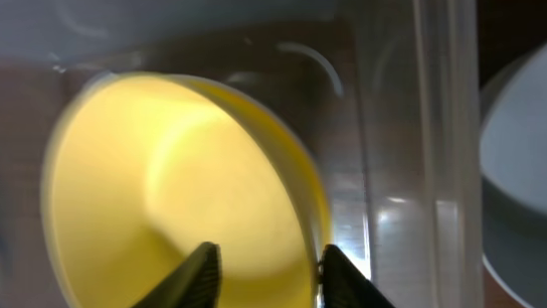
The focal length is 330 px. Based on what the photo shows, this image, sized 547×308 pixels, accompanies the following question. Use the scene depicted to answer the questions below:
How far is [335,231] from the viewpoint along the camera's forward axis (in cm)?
17.3

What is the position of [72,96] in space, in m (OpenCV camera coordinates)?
(-0.113, -0.033, 0.180)

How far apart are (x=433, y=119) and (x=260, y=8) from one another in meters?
0.097

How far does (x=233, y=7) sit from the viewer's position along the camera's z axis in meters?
0.156

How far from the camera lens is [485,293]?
0.169m

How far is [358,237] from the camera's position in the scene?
0.172 meters

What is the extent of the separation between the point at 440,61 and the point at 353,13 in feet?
0.148

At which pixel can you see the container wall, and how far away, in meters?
[441, 122], 0.153 meters

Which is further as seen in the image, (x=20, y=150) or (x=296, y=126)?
(x=20, y=150)

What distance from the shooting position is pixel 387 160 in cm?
16.2

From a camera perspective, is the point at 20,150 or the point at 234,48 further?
the point at 20,150

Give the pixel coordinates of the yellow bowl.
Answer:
[170, 202]

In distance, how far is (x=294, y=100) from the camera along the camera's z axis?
0.530ft

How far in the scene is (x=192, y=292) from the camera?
7.9cm

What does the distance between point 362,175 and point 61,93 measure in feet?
0.565

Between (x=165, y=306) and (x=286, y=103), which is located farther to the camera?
(x=286, y=103)

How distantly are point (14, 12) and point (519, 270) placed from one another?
297 millimetres

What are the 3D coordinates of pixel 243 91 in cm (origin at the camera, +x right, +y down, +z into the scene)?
(-1.5, -3.2, 16.4)

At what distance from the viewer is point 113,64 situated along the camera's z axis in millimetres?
172
